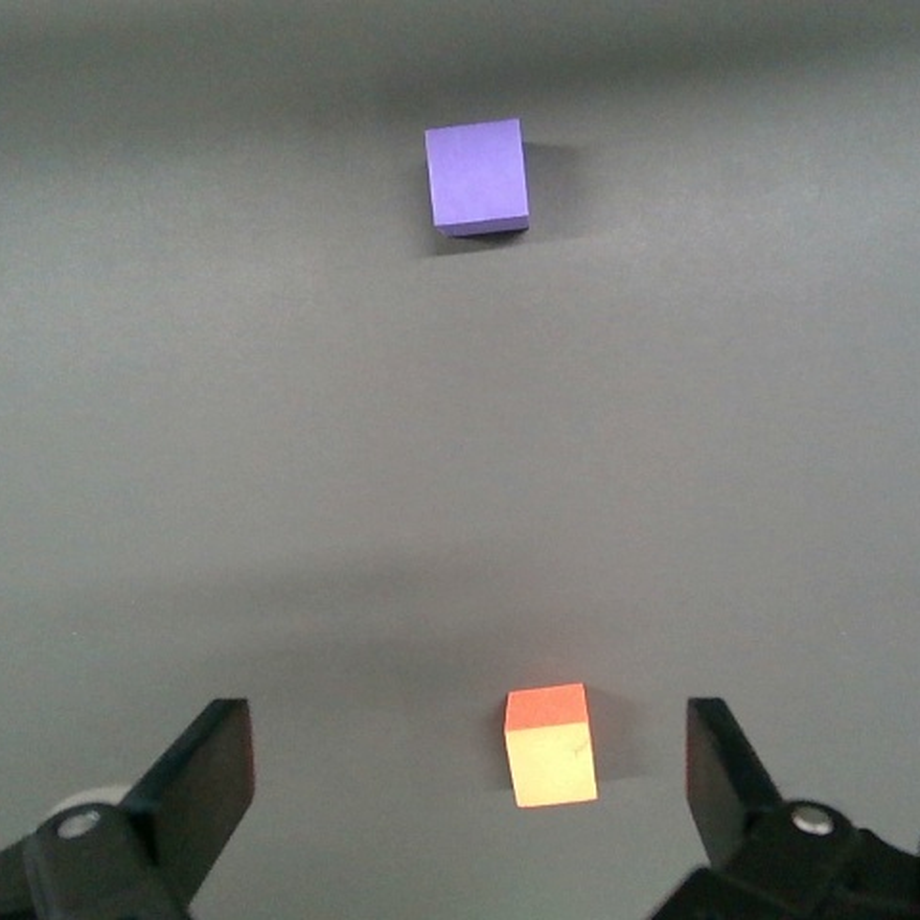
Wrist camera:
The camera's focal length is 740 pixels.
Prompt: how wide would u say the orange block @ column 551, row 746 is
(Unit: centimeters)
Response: 6.2cm

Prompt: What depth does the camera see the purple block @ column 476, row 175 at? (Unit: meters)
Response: 0.477m

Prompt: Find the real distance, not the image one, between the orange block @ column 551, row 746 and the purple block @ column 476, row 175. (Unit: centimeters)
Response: 40.1cm

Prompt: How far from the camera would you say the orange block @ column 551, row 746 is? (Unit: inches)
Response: 21.3in

